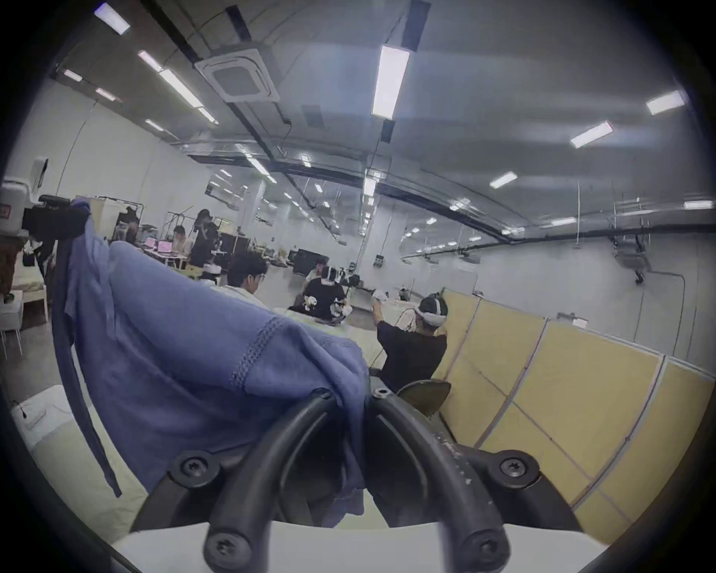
<question>Is the spot at column 313, row 238 further back in the scene than the spot at column 381, row 153? True or false?</question>
<answer>true</answer>
<question>Compare the depth of the spot at column 251, row 158 and the spot at column 310, row 136; which is closer to the camera?</question>
<answer>the spot at column 251, row 158</answer>
<question>How far off is the spot at column 485, row 347 from whoever took this picture? [m]</question>
<answer>1.77 metres</answer>
<question>Please report the distance between the lens and the spot at column 489, row 192. [m]</question>
<answer>6.16 metres</answer>
